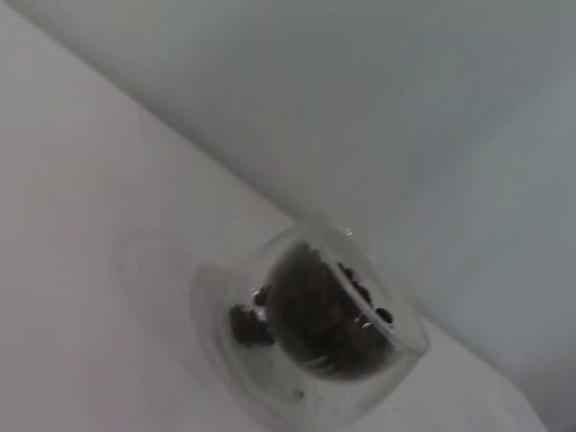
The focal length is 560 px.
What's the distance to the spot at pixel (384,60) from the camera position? The spot at pixel (384,60) sits about 44.7 cm away.
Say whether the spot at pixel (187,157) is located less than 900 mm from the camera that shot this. Yep.
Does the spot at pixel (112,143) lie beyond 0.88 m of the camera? Nope.
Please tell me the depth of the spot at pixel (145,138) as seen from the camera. Looks like 40.0 cm.
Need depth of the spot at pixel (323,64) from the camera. Roughly 43.6 cm.
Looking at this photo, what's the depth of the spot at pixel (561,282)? It's 69.5 cm away.
